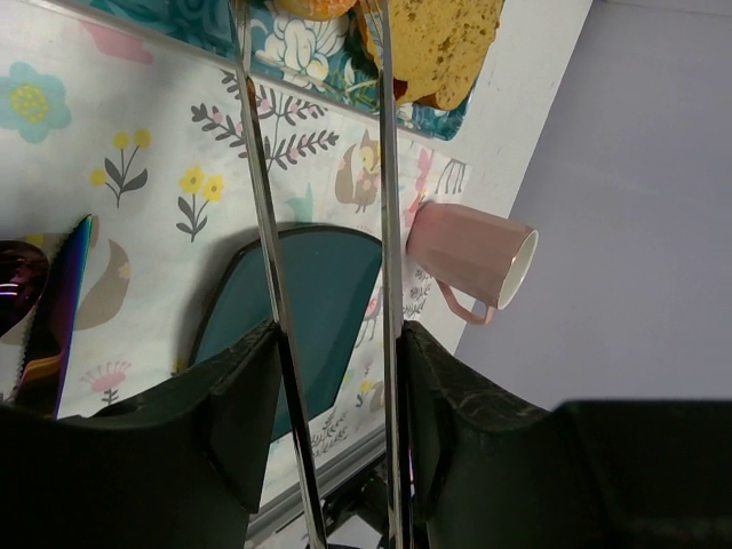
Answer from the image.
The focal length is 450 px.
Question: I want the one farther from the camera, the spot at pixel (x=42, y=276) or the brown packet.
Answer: Not in this picture

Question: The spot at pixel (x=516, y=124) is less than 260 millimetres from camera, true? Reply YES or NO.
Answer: NO

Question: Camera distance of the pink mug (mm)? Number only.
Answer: 412

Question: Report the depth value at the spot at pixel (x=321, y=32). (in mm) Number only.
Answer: 253

